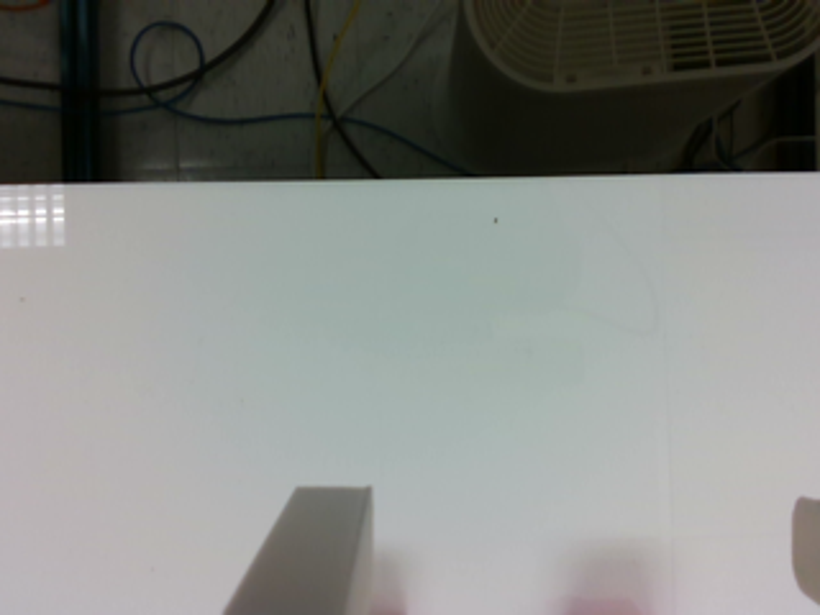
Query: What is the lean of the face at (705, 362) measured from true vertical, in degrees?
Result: 90°
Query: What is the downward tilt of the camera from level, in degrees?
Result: 89°
